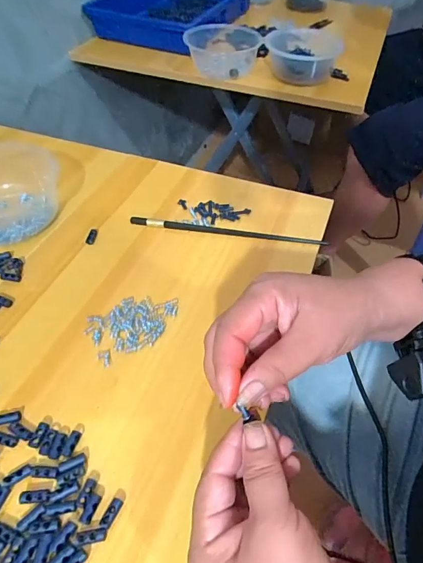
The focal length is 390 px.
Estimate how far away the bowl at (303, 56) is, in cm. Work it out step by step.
Endpoints: (264, 45), (343, 45)
True size ≈ 14.8 cm
Apparent size = 343 − 264 = 79 px
Depth = focal length × true size / apparent size = 390 × 14.8 / 79 = 73.1 cm
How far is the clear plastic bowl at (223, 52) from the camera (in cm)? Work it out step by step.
Endpoints: (183, 40), (263, 40)
True size ≈ 15.4 cm
Apparent size = 263 − 183 = 80 px
Depth = focal length × true size / apparent size = 390 × 15.4 / 80 = 75.1 cm
